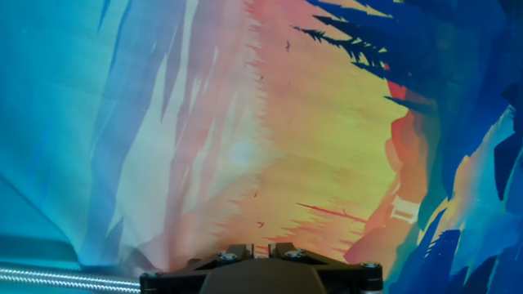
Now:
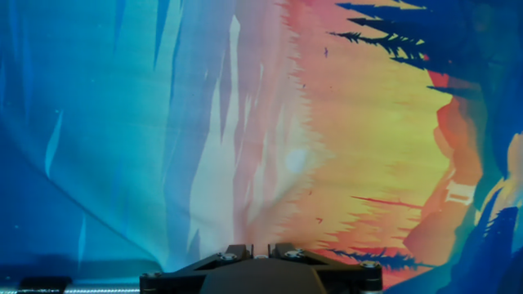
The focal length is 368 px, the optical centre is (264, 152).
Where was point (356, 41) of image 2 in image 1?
[319, 39]
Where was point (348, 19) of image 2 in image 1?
[313, 15]
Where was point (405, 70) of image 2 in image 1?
[365, 77]
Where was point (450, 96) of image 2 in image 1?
[406, 110]
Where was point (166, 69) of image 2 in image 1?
[111, 33]
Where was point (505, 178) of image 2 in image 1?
[449, 198]
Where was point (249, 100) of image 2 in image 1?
[199, 82]
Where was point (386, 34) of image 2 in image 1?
[350, 37]
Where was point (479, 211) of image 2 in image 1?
[422, 231]
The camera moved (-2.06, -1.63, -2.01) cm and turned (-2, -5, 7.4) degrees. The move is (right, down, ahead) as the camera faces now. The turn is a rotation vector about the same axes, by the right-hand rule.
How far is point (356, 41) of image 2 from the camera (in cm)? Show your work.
Same point in image 1: (319, 39)
Lens distortion: small
With the camera's turn undone = (319, 39) rotated by (2, 5, -7.4) degrees = (337, 14)
Shift in y = 14 − 41 = -27 px
Pixels from centre = 14 − 152 = -138 px
Depth = (focal length × move down − pixels from centre × move ahead) / shift = (368 × (-1.63) − (-138) × (-2.01)) / (-27) = (-599.84 − 277.38) / (-27) = -877.22 / (-27) = 32.5 cm
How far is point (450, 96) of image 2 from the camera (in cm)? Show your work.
Same point in image 1: (406, 110)
Lens distortion: small
With the camera's turn undone = (406, 110) rotated by (2, 5, -7.4) degrees = (437, 74)
Shift in y = 74 − 96 = -22 px
Pixels from centre = 74 − 152 = -78 px
Depth = (focal length × move down − pixels from centre × move ahead) / shift = (368 × (-1.63) − (-78) × (-2.01)) / (-22) = (-599.84 − 156.78) / (-22) = -756.62 / (-22) = 34.4 cm
